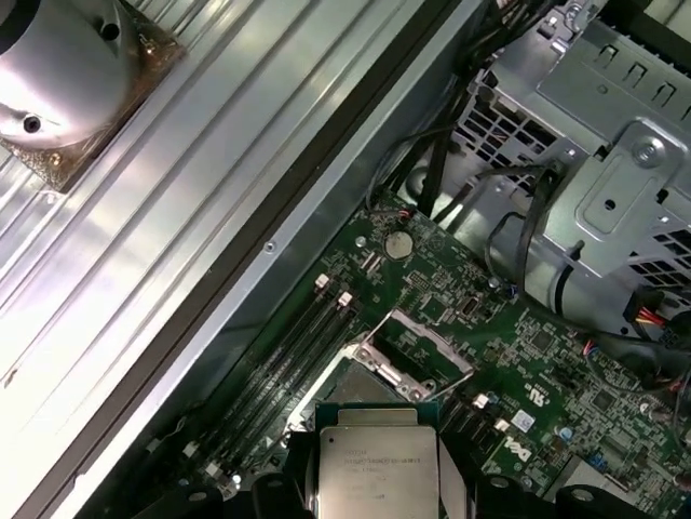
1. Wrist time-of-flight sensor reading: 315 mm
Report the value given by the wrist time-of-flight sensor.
The wrist time-of-flight sensor reads 315 mm.
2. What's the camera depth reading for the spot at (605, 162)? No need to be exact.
23 centimetres.
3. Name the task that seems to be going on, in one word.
Assembly
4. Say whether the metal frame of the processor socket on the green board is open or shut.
The socket's metal frame is open.
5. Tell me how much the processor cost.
I can't tell what the processor cost from a photo.
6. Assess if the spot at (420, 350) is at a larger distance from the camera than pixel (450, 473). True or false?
True.
